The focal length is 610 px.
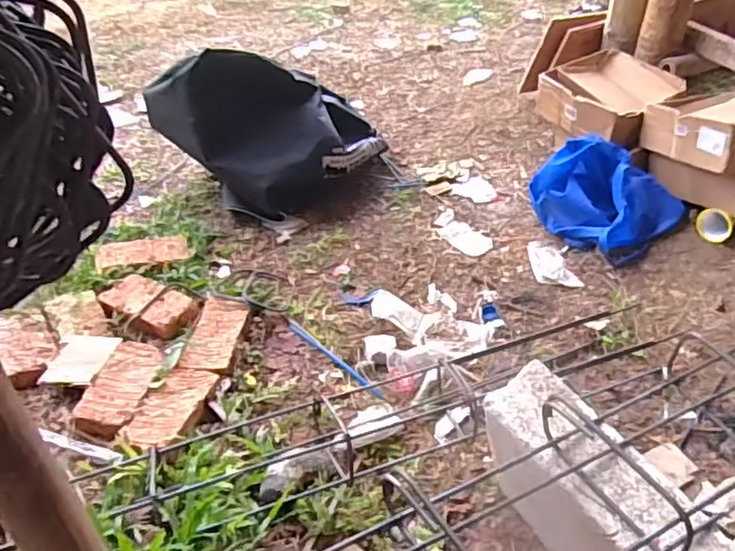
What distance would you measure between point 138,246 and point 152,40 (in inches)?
48.91

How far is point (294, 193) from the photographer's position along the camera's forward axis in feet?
4.46

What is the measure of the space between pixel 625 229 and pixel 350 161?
602mm

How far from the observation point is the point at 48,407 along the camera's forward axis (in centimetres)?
99.4

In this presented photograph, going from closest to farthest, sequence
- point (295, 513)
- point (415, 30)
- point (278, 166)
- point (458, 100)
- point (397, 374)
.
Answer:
point (295, 513) < point (397, 374) < point (278, 166) < point (458, 100) < point (415, 30)

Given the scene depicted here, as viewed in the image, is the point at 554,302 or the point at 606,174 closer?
the point at 554,302

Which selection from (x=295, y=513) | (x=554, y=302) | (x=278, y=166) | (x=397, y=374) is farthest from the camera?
(x=278, y=166)

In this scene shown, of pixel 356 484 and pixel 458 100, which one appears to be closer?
pixel 356 484

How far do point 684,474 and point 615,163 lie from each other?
2.277ft

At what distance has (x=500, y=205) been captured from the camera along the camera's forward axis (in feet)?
4.59

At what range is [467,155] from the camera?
1564mm

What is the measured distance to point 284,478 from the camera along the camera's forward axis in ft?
2.82

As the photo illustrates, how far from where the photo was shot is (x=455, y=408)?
98.1 centimetres

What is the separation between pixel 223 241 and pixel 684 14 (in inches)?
47.19

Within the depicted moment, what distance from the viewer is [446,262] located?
1266mm

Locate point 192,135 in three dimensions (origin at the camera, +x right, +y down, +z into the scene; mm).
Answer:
(-355, -286, 1287)

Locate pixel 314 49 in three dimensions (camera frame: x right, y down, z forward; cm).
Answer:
(-18.0, -78.9, 214.8)

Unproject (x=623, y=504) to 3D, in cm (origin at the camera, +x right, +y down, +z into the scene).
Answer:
(27.6, 24.7, 63.4)

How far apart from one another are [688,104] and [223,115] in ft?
3.40

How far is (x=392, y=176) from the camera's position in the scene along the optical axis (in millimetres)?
1533

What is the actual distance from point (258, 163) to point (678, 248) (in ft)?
2.97

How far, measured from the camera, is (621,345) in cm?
106.0
